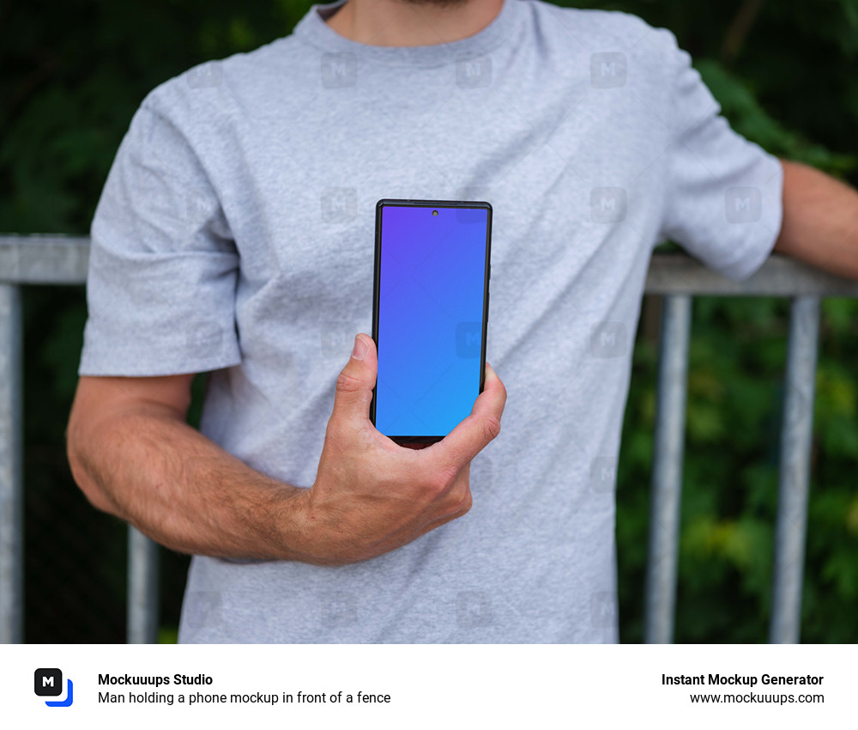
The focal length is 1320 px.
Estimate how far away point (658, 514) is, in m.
1.106
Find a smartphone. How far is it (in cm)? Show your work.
Pixel: (430, 315)
Opposite edges: (419, 442), (437, 200)
Apparent size = sqrt((437 - 419)^2 + (442 - 200)^2) = 243 px
Actual size: about 16.0 cm
Depth = focal length * actual size / apparent size = 1320 * 16.0 / 243 = 86.9 cm
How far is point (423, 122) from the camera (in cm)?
95.5
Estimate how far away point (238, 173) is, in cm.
95.0
